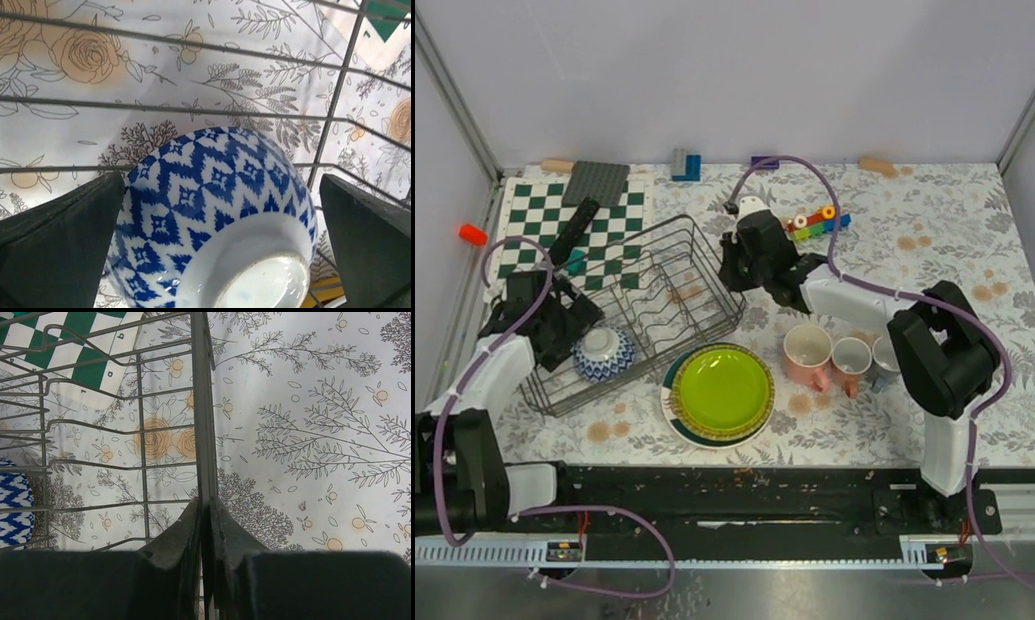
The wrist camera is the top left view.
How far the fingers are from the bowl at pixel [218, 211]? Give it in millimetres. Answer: My estimate: 20 mm.
